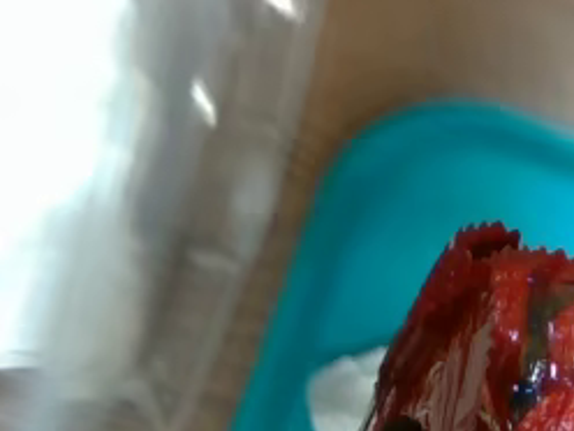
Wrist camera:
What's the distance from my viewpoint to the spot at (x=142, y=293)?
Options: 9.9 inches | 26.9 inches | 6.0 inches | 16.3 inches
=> 9.9 inches
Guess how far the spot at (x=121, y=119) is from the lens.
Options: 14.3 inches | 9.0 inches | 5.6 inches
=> 9.0 inches
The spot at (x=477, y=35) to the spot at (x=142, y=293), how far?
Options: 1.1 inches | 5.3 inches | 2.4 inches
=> 5.3 inches
